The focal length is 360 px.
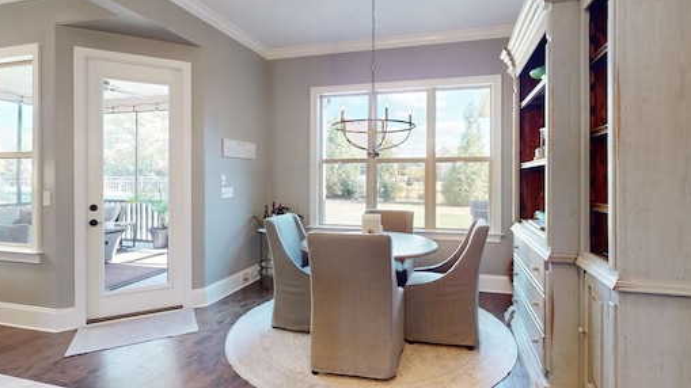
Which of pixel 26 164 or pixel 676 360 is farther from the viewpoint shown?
pixel 26 164

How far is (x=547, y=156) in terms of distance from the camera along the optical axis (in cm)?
195

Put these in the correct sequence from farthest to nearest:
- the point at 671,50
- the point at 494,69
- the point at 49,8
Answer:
the point at 494,69 → the point at 49,8 → the point at 671,50

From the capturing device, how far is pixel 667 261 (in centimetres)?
136

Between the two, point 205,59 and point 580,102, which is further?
point 205,59

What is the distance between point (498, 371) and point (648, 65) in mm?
1996

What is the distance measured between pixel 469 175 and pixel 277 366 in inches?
112

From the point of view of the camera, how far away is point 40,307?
10.4ft

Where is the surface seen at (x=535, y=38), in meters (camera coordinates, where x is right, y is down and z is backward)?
(1.28, -1.04, -2.31)

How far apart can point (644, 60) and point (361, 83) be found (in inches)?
128

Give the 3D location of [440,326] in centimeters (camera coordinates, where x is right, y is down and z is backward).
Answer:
(72, 99, -273)

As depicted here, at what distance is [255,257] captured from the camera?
4584 mm

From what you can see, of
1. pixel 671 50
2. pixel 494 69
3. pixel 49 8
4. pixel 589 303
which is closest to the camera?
pixel 671 50

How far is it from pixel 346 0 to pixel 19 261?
3632 mm

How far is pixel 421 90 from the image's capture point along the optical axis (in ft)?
13.8

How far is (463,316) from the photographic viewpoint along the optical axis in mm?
2681

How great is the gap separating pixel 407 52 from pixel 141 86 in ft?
9.34

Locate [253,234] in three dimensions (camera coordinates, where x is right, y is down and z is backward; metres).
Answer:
(-1.13, 0.49, -4.54)

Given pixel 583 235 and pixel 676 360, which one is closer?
pixel 676 360

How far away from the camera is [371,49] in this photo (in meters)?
4.27

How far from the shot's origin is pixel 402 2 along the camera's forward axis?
128 inches

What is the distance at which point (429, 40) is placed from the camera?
403 cm

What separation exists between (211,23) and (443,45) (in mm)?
2522
